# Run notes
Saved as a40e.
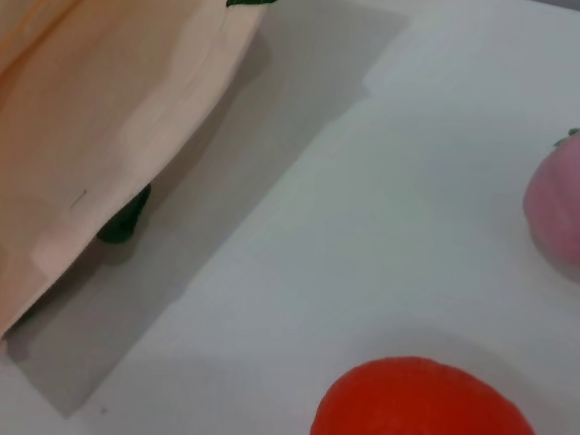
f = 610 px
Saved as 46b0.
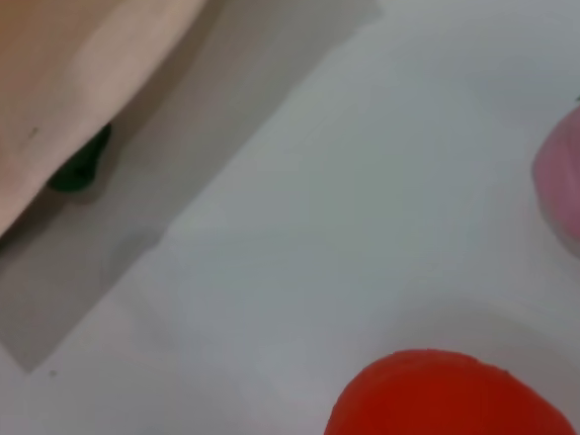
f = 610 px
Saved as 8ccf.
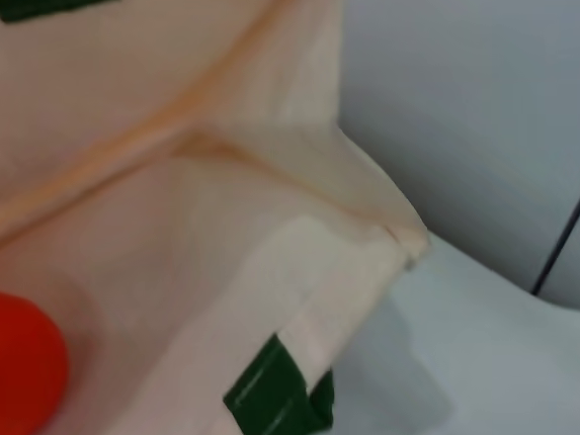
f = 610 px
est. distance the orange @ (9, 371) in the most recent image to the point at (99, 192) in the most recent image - 0.122 m
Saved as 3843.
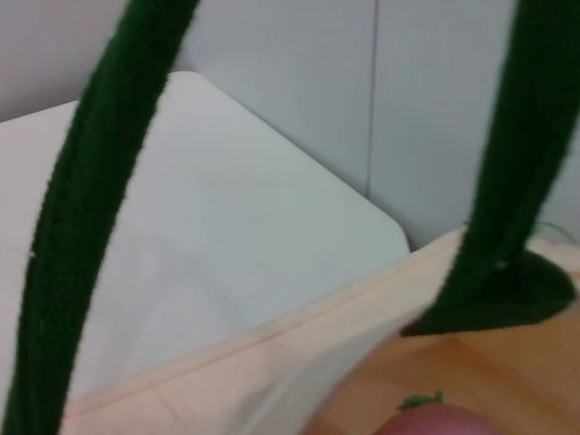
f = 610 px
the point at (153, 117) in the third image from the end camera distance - 0.322 m
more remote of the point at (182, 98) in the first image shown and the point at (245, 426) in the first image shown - the point at (182, 98) in the first image shown
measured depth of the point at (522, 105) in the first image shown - 0.342 m
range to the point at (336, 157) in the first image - 0.349 m
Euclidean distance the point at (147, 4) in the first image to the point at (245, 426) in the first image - 0.257 m
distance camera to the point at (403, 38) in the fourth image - 0.424 m
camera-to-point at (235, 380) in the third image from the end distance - 0.252 m
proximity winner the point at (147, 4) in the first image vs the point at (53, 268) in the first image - the point at (53, 268) in the first image
